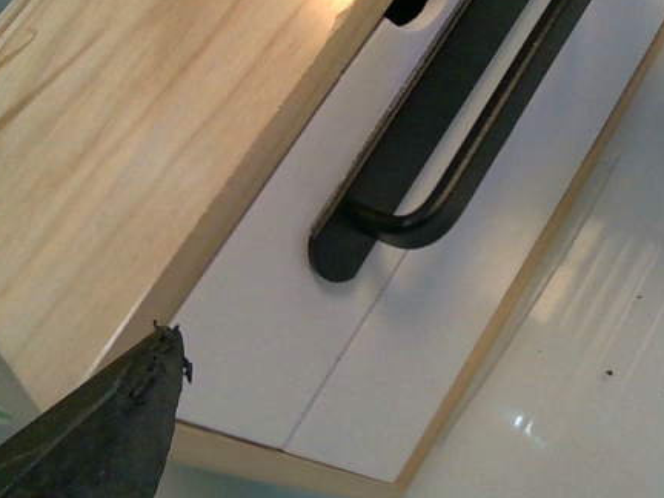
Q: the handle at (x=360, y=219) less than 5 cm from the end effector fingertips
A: no
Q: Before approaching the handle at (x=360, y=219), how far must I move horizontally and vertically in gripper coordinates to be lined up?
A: left 1.3 cm; down 3.0 cm
